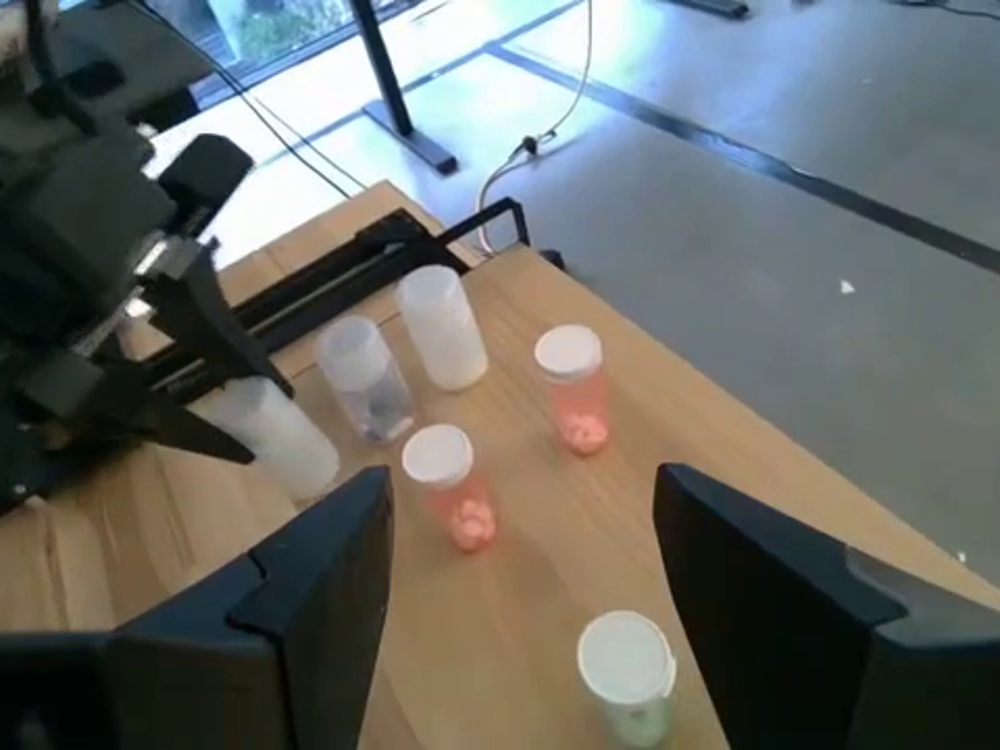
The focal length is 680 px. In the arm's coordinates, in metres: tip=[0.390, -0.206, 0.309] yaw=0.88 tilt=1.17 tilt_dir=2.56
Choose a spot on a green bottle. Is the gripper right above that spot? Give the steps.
Green bottle: pixel (628, 671)
Where the gripper would land: (608, 717)
Error right in the picture ≈ 0.007 m
Error up in the picture ≈ 0.011 m
Picture right, in the arm's axes = (cos(yaw), sin(yaw)) = (cos(0.88), sin(0.88)) = (0.637, 0.771)
Picture up, in the arm's axes = (-sin(yaw), cos(yaw)) = (-0.771, 0.637)
Move = error right × picture right + error up × picture up = 0.007 × (0.637, 0.771) + 0.011 × (-0.771, 0.637) = (-0.004, 0.012) m
Goal = tip + move = (0.390, -0.206) + (-0.004, 0.012) = (0.386, -0.194) m
Length of the move = √((-0.004)² + 0.012²) = 0.013 m
Lined up (within 0.02 m)? 0.013 < 0.02, so yes
